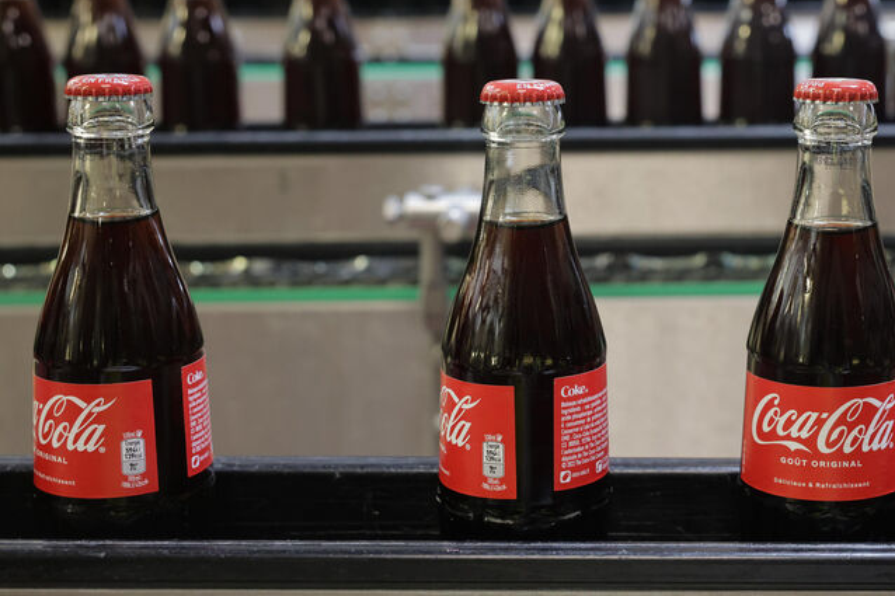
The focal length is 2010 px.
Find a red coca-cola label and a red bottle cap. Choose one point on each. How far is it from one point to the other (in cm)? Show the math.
Red coca-cola label: pixel (826, 439), depth ≈ 75.0 cm
Red bottle cap: pixel (108, 86), depth ≈ 75.5 cm
Offset in the image plane ≈ 30.1 cm
Depth offset = 75.5 − 75.0 = 0.5 cm
Distance = √(offset in the image plane² + depth offset²) = √(30.1² + 0.5²) = 30.1 cm
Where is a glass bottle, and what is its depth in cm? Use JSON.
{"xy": [521, 341], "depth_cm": 76.2}
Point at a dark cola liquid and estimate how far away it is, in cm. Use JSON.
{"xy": [124, 344], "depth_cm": 77.3}
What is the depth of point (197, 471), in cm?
78.9
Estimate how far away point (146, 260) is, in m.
0.786
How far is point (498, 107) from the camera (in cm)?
74.6
